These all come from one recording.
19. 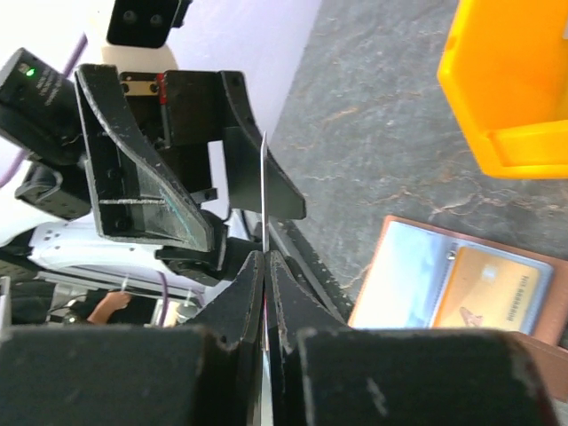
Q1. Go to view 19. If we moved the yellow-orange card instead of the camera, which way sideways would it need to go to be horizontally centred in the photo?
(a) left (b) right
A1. a

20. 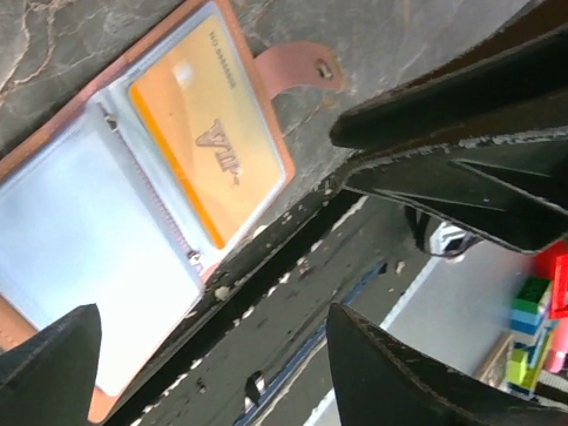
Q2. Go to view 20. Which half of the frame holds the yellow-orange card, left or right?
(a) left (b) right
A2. a

